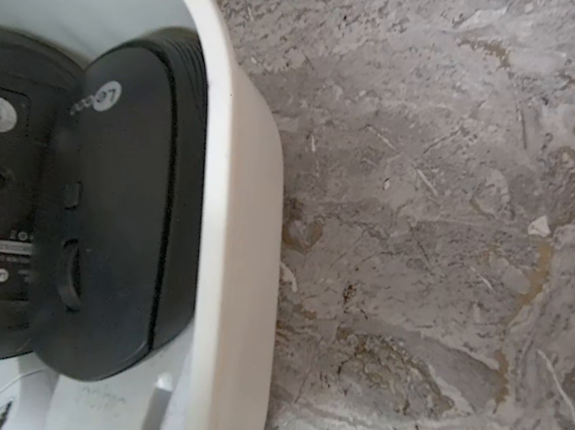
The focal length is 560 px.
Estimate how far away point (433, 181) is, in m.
0.177
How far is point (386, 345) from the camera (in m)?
0.176
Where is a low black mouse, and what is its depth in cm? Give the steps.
Position in the image: (121, 179)
Edge pixels: (106, 376), (130, 42)
Apparent size = √((130 - 106)² + (376 - 42)²) = 335 px
Physical size ≈ 8.7 cm
Depth = focal length · physical size / apparent size = 560 · 8.7 / 335 = 14.5 cm
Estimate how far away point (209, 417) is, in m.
0.117
